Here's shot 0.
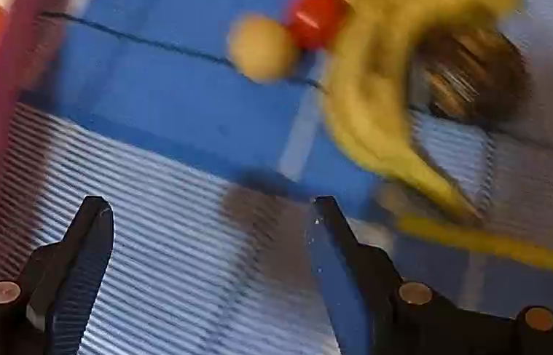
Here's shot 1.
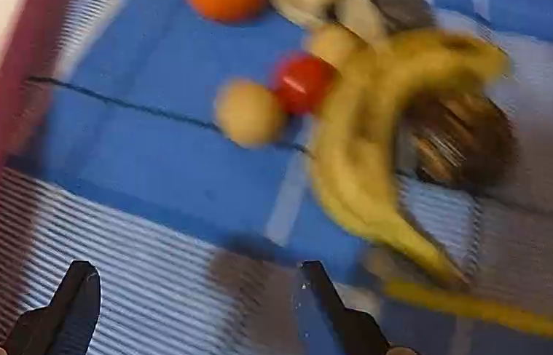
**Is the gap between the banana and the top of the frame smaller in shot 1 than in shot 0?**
No.

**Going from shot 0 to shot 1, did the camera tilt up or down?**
Up.

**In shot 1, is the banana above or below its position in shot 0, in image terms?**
Below.

